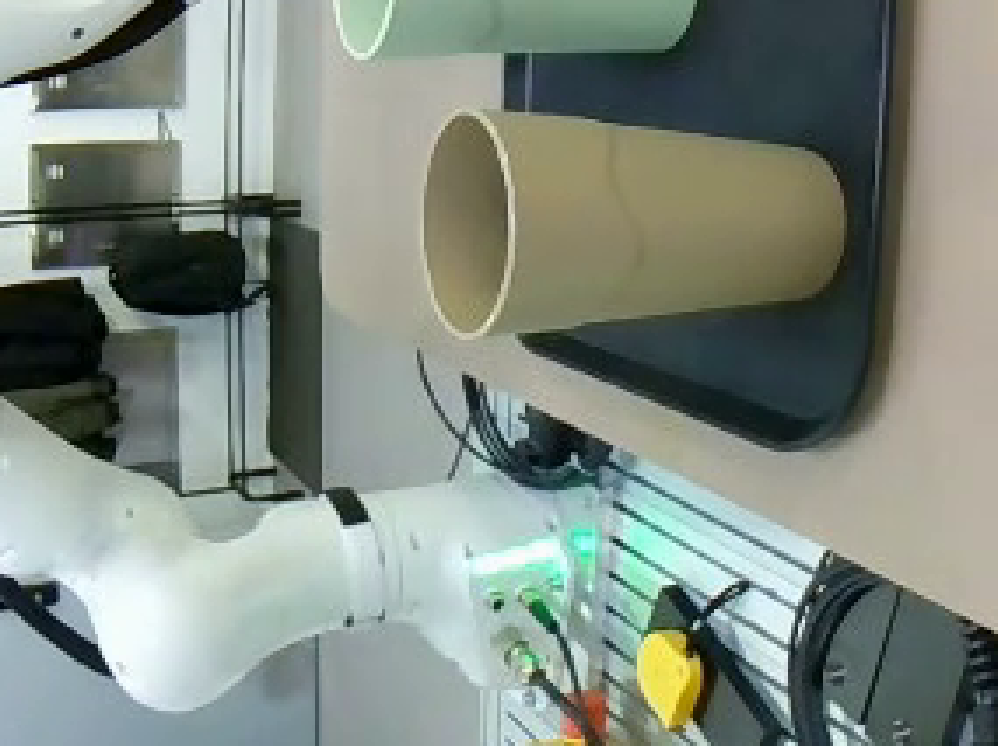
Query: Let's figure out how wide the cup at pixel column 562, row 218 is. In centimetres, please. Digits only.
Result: 7.1
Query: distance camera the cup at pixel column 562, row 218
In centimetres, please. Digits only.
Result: 42.9
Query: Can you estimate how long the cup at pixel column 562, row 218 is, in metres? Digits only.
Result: 0.172
